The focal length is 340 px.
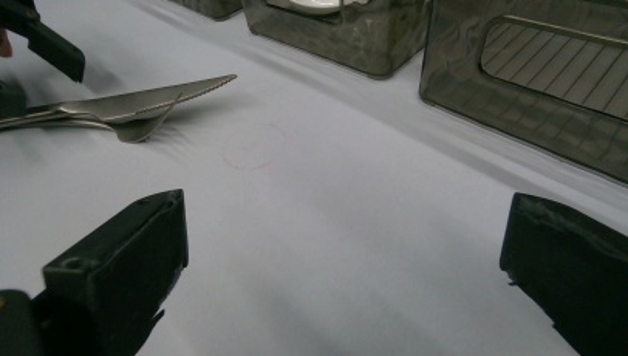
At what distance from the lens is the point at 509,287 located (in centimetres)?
13.5

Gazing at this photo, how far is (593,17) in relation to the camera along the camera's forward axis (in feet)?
0.425

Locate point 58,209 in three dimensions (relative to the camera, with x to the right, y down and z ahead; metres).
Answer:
(-0.149, 0.018, 0.192)

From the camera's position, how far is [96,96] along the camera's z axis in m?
0.266

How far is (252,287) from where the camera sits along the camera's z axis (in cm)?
14.8

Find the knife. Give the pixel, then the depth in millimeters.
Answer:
(160, 99), 217 millimeters

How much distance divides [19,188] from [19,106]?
0.051m

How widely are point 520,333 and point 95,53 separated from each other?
0.387 metres

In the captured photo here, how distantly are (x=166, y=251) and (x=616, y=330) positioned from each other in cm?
8.8

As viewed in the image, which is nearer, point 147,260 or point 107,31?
point 147,260

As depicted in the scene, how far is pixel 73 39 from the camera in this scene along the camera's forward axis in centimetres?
34.1

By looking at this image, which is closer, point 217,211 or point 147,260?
point 147,260

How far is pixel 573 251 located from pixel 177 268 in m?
0.083

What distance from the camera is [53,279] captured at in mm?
51

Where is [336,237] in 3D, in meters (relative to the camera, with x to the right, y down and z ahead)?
(0.010, 0.028, 0.159)

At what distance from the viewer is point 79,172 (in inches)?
8.27

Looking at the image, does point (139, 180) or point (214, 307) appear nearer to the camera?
point (214, 307)

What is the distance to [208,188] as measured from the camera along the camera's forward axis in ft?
0.620
